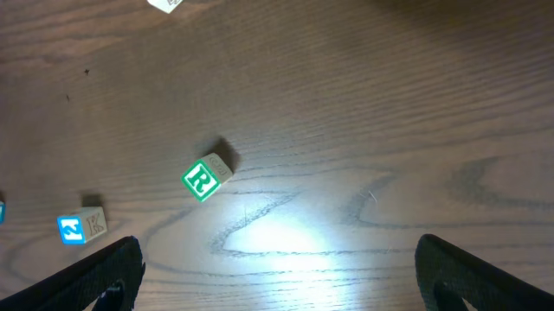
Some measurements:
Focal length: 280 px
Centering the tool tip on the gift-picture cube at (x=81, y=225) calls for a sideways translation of 198 millimeters left.
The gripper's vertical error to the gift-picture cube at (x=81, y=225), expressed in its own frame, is 114 millimeters down.
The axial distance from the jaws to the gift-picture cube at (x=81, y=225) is 155 millimeters.
